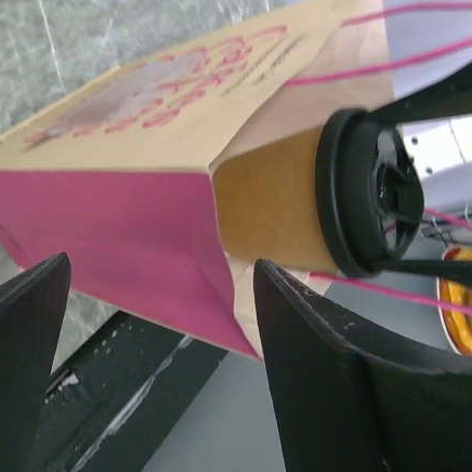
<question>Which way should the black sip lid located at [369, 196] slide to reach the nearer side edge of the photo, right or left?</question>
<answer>Right.</answer>
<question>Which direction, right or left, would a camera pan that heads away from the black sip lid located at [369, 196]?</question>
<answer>Left.</answer>
